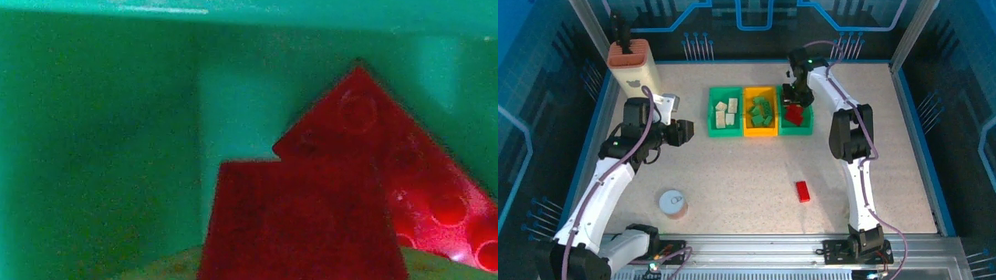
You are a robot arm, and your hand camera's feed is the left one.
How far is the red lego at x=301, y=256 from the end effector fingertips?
Measured at the fingertips, my distance to the red lego at x=301, y=256 is 1.0 in.

